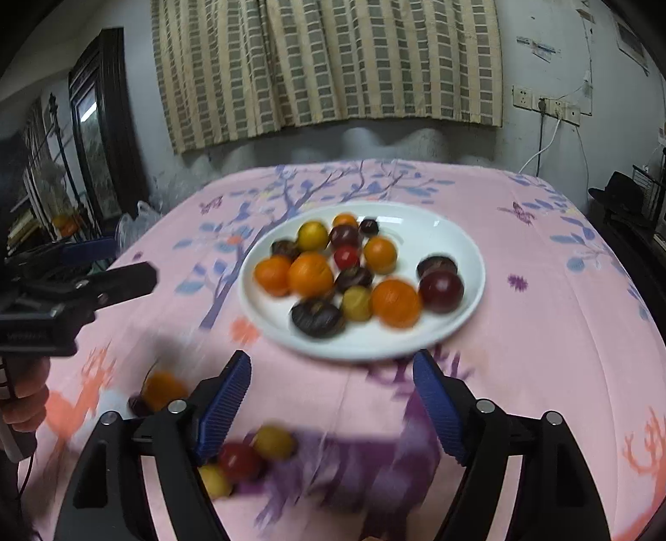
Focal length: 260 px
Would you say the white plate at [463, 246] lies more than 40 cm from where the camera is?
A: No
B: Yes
A

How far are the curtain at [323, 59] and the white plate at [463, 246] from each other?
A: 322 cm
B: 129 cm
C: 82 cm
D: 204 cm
C

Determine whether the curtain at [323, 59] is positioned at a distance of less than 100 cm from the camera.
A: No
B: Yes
B

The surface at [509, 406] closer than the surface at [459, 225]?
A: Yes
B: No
A

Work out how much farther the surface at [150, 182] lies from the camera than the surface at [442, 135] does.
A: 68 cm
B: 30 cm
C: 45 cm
C

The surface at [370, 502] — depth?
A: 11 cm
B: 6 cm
A

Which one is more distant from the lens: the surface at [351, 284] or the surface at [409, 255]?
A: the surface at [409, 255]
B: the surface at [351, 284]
A

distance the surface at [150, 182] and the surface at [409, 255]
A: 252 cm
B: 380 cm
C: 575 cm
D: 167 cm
D

